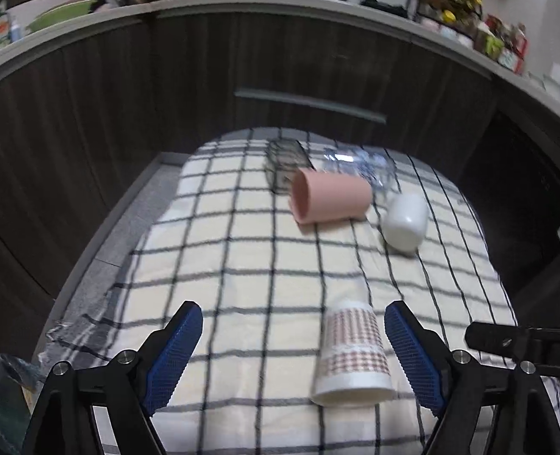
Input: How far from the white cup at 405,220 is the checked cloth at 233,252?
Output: 23.0 cm
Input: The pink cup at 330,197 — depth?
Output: 33.4 cm
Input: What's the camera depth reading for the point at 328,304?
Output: 28.7 cm
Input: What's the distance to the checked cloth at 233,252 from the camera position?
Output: 32.4 cm
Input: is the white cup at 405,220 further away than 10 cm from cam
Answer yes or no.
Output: yes
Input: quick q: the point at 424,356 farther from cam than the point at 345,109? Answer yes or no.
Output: no
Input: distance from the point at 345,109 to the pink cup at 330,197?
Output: 68.7 cm
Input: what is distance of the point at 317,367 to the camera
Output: 23.4 cm
